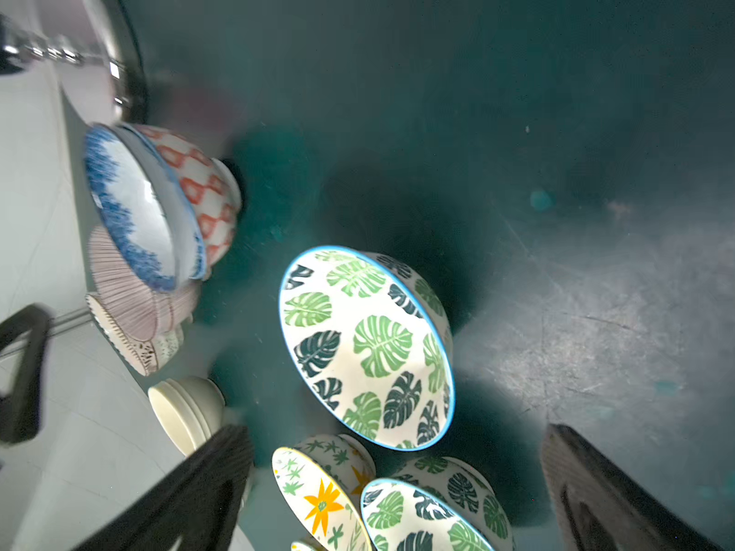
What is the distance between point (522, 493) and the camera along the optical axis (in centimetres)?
21.4

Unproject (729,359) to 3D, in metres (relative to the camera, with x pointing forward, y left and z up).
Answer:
(0.129, -0.160, -0.035)

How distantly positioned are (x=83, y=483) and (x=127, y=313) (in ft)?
1.877

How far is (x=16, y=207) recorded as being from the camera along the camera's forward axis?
53.8 centimetres

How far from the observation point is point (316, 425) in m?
0.343

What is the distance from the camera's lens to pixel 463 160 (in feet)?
0.551

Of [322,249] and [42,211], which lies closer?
[322,249]

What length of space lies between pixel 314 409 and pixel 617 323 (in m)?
0.282

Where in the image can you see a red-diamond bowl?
(212, 200)

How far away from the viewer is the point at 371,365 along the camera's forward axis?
22.6cm

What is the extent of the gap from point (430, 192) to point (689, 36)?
118mm

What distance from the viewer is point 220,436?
0.291 ft

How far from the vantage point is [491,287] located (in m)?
0.181

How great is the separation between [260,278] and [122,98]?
221 millimetres

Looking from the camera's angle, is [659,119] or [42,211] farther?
[42,211]

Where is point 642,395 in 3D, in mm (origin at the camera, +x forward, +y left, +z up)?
(152, -142, -57)

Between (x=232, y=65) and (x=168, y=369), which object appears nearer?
(x=232, y=65)

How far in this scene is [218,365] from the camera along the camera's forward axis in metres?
0.442
